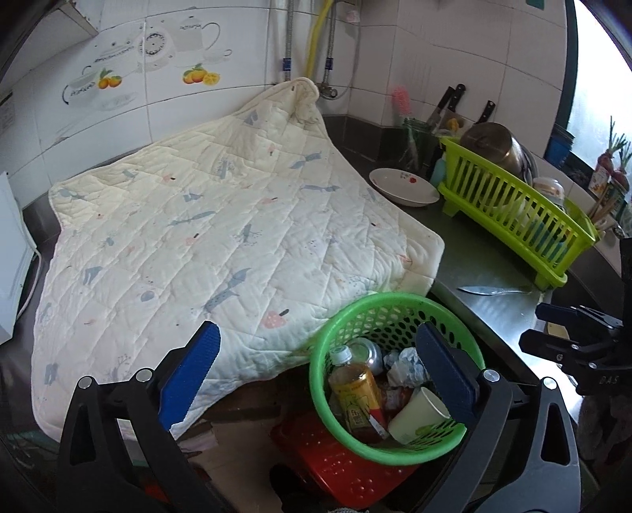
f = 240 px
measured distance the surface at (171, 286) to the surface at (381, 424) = 15 in
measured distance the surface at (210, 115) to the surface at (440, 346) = 27 in
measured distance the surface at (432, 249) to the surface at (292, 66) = 24 in
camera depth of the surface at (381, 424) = 12 in
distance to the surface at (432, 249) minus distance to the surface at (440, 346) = 12 in
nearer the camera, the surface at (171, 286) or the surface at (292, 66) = the surface at (171, 286)
